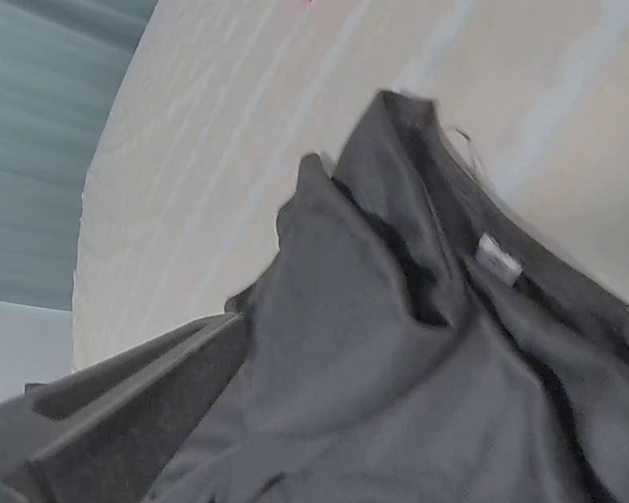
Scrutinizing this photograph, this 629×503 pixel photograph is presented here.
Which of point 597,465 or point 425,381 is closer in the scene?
point 597,465

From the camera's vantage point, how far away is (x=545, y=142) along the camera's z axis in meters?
0.135

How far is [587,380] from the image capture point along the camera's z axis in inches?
4.61

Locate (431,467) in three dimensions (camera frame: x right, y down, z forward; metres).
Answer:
(0.043, 0.091, 0.170)

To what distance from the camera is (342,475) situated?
0.208m

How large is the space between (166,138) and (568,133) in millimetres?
545

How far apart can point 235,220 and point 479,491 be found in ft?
0.835

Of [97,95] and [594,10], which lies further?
[97,95]

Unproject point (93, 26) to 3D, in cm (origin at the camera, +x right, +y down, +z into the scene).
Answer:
(-85.1, -73.5, 133.8)

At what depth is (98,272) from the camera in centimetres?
89.4

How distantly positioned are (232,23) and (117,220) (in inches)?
19.23

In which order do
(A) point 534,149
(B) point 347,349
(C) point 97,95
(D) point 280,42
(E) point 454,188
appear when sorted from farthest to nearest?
(C) point 97,95 > (D) point 280,42 > (B) point 347,349 > (E) point 454,188 > (A) point 534,149

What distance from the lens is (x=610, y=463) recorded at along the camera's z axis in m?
0.106

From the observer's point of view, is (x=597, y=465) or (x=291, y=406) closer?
(x=597, y=465)

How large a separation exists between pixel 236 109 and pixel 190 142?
11.9 centimetres

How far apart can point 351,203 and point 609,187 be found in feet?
0.392

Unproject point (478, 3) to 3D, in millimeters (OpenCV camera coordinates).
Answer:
(74, -113, 159)

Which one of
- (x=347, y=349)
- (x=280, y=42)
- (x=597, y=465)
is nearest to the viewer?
(x=597, y=465)

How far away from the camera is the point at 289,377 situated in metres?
0.249

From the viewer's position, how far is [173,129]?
545mm

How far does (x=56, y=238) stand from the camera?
207.9 centimetres

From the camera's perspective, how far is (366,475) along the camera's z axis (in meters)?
0.196

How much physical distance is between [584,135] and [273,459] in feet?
0.805
